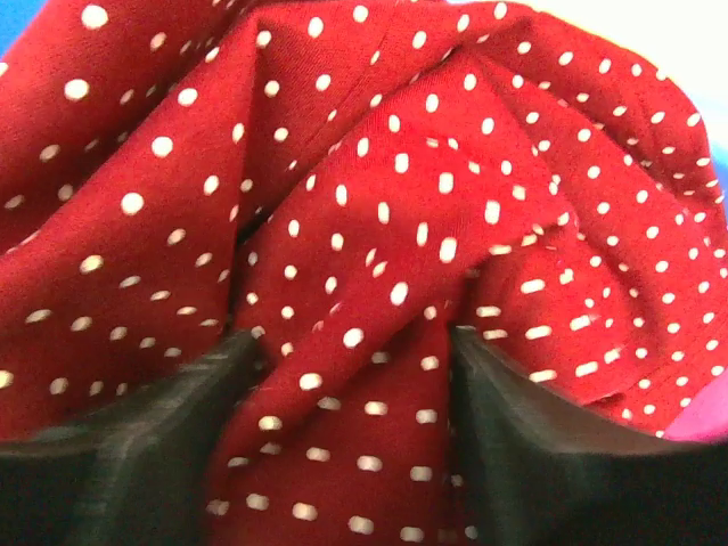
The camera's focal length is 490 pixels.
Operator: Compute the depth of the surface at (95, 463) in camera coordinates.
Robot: Roughly 5.9 cm
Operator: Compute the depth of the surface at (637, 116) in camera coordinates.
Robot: Roughly 14.8 cm
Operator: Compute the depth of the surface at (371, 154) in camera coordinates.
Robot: Roughly 12.2 cm
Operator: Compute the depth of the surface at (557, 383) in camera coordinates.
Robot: Roughly 13.2 cm
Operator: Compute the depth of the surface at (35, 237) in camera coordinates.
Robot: Roughly 9.5 cm
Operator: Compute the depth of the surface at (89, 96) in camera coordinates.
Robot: Roughly 9.6 cm
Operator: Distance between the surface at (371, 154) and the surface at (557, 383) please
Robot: Roughly 7.9 cm
